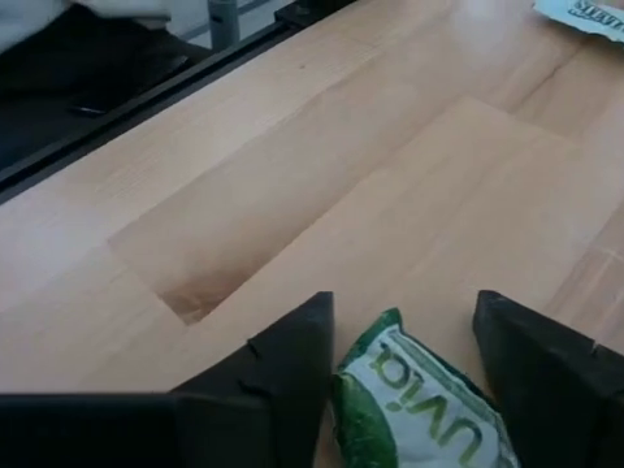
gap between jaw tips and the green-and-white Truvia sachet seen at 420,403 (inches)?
About 1.0 in.
